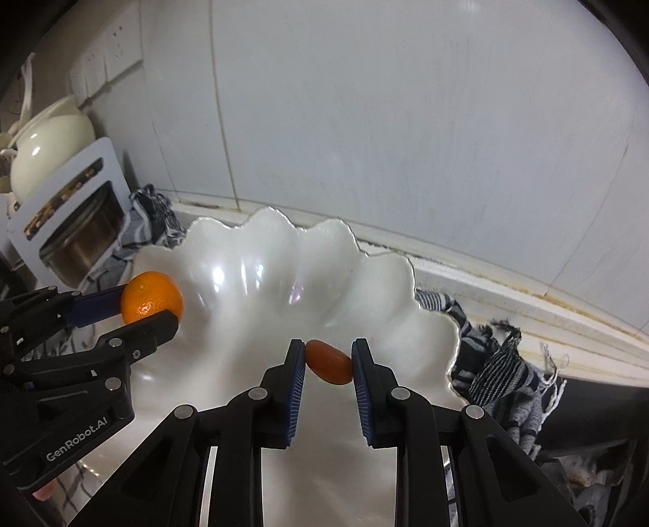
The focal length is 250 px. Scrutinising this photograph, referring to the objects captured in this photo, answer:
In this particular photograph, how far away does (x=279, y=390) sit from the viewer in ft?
0.25

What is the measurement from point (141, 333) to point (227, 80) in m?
0.20

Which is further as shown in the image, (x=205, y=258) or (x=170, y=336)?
(x=205, y=258)

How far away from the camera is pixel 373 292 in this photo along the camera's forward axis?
19.3 centimetres

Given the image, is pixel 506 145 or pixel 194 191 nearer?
pixel 506 145

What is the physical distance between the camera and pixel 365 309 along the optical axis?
197 mm

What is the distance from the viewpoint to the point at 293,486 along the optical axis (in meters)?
0.13

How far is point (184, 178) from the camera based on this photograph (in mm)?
246

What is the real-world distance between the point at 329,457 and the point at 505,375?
147 mm

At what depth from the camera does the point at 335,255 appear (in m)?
0.21

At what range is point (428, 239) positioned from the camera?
20.5 centimetres

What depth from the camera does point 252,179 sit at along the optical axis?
0.721 feet

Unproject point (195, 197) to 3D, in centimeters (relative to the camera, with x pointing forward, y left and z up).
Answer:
(26.5, 16.3, 10.0)

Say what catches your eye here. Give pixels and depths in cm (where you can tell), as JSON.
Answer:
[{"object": "cream jug", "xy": [49, 142]}, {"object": "kumquat", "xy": [329, 362], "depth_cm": 11.1}]

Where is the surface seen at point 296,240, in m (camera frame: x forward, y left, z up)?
(0.212, 0.028, 0.033)

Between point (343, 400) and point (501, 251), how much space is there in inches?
7.17

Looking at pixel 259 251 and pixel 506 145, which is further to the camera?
pixel 259 251

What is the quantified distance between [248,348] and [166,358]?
7.7cm
